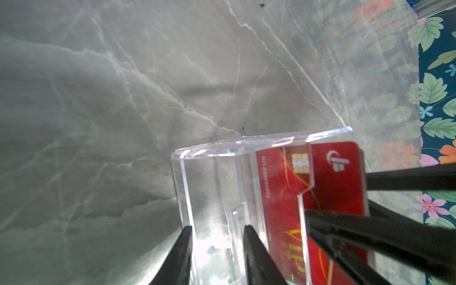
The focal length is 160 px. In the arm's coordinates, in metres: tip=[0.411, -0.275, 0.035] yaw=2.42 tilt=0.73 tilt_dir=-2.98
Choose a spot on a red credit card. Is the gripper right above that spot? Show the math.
Red credit card: at (288, 164)
Where the gripper would land: (202, 220)
Offset right in the picture: about 0.040 m
Offset up in the picture: about 0.038 m
Picture right, in the arm's axes = (cos(yaw), sin(yaw)) = (cos(2.42), sin(2.42)) = (-0.751, 0.661)
Picture up, in the arm's axes = (-sin(yaw), cos(yaw)) = (-0.661, -0.751)
Move = offset right * picture right + offset up * picture up = 0.040 * (-0.751, 0.661) + 0.038 * (-0.661, -0.751) = (-0.055, -0.002) m
Goal = tip + move = (0.411, -0.275) + (-0.055, -0.002) = (0.356, -0.277) m
Length of the move = sqrt((-0.055)^2 + (-0.002)^2) = 0.055 m
Lined up (within 0.02 m)? 0.055 >= 0.02, so no
